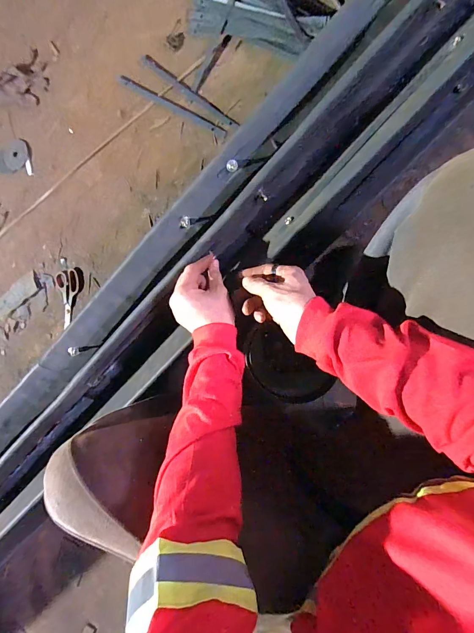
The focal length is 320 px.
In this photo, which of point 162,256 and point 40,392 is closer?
point 162,256

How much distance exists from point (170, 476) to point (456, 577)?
9.56 inches

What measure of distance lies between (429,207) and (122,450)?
0.410 metres

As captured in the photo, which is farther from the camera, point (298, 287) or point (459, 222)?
point (298, 287)

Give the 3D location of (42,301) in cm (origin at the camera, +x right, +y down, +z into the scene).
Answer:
(-55.3, -4.3, 90.5)

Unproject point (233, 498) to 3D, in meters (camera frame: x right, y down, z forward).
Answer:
(-0.004, 0.190, 0.332)

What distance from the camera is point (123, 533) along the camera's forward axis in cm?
34.0

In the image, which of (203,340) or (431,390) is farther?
(203,340)

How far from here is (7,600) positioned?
0.948 meters

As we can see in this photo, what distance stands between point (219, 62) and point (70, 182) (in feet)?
1.618

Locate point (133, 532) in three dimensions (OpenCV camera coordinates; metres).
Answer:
(-0.111, 0.233, 0.343)

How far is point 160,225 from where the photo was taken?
0.489m

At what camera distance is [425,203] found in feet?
0.974

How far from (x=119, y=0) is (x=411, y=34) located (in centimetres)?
82.6

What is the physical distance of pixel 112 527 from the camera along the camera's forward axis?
34.0 centimetres

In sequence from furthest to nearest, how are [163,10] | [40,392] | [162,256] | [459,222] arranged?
[163,10]
[40,392]
[162,256]
[459,222]

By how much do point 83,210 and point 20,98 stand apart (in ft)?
1.172

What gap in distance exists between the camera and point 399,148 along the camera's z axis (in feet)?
1.514

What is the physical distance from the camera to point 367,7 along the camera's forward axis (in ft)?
1.315

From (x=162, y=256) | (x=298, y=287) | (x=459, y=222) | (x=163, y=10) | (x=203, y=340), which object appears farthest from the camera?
(x=163, y=10)

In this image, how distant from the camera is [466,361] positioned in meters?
0.280

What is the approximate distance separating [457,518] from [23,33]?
4.495 ft

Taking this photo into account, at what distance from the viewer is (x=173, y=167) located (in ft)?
2.597
